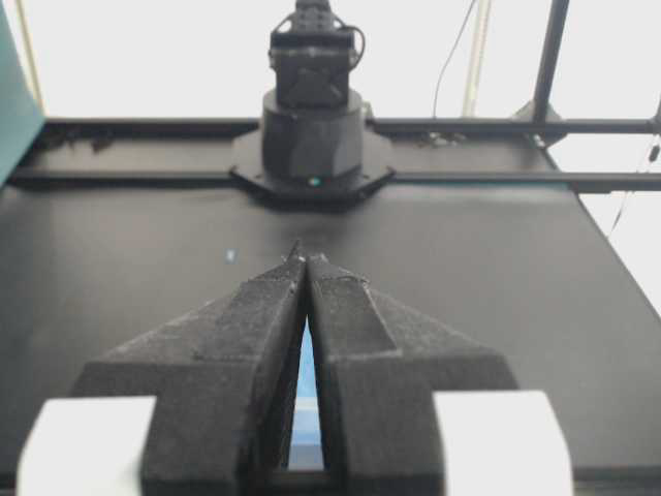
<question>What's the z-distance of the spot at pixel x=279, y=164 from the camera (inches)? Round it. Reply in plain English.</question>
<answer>The spot at pixel x=279, y=164 appears at a camera distance of 32 in.</answer>
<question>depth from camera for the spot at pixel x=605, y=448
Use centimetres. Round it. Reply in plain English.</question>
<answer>The z-distance from the camera to the spot at pixel x=605, y=448 is 47 cm.</answer>
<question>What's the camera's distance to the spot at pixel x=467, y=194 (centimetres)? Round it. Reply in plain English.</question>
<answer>The distance from the camera to the spot at pixel x=467, y=194 is 82 cm.</answer>
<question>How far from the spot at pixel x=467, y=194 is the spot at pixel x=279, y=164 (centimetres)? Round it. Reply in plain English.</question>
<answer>Straight-line distance, the spot at pixel x=279, y=164 to the spot at pixel x=467, y=194: 24 cm.</answer>
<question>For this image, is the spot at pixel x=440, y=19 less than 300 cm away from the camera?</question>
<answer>Yes.</answer>
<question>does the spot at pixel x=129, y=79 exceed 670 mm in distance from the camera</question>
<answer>Yes.</answer>
